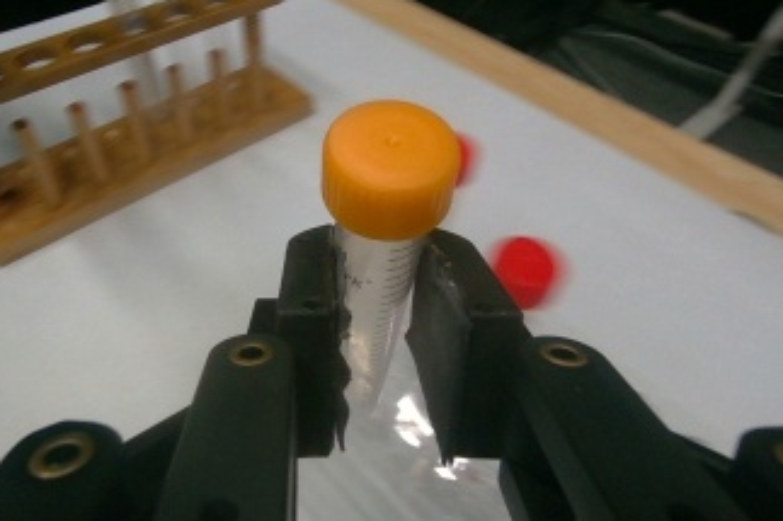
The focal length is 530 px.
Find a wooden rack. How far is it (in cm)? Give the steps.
Pixel: (73, 180)
Edges: (77, 30), (132, 201)
Size in the image = √((132 - 77)² + (201 - 30)²) = 180 px
Physical size ≈ 10.6 cm
Depth = focal length × physical size / size in the image = 530 × 10.6 / 180 = 31.2 cm
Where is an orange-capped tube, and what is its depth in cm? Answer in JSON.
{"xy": [391, 153], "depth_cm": 6.2}
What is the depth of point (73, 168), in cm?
34.0
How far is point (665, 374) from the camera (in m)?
0.271
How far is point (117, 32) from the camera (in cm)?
31.9
